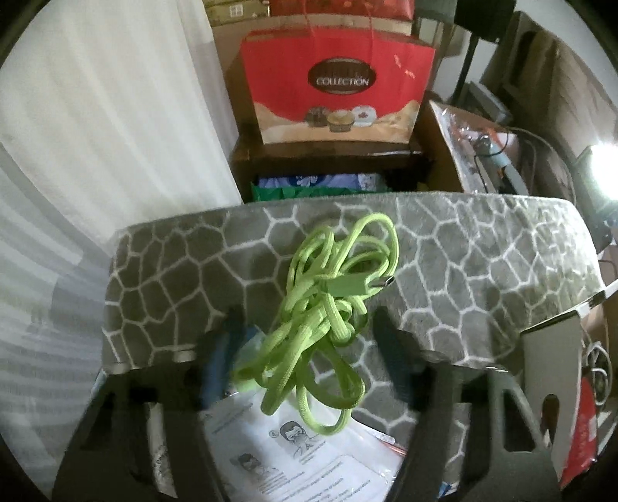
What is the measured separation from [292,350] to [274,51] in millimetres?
405

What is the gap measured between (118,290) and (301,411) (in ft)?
0.59

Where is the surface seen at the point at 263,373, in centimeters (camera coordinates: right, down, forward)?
(-1.9, 5.6, 9.6)

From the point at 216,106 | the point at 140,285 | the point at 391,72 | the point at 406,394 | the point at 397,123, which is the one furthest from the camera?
the point at 397,123

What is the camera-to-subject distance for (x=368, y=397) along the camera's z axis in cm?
12.3

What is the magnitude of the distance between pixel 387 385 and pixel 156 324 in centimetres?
16.9

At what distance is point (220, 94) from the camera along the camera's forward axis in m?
0.39

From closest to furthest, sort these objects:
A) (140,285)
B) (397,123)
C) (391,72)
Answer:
(140,285) → (391,72) → (397,123)

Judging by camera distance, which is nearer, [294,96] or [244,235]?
[244,235]

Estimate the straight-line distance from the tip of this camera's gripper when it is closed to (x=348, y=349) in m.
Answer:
0.04

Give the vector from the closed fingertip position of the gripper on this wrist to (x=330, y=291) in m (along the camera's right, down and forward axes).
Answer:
(0.011, -0.016, -0.028)

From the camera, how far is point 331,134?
0.46 m

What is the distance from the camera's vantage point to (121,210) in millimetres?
198

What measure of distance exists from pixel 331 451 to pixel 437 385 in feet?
0.30

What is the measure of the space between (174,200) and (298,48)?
306 mm

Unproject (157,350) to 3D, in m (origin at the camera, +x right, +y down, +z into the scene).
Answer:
(-0.111, 0.075, 0.140)

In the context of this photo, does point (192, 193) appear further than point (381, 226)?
Yes

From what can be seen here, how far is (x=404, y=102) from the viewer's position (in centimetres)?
37.6

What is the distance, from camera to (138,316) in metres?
0.15

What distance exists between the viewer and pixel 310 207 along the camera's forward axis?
181mm

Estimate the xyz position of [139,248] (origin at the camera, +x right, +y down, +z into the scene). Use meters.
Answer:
(-0.149, -0.001, 0.175)

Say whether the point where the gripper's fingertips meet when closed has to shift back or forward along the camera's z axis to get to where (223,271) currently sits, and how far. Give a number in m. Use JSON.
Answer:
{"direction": "forward", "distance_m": 0.032}

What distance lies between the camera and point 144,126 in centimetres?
20.5

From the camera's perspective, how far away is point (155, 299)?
0.16 metres

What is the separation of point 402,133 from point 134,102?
498 mm

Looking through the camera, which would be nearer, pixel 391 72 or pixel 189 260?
pixel 189 260

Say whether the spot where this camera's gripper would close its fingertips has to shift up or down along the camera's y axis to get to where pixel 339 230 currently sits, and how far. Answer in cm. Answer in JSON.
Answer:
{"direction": "up", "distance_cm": 4.9}
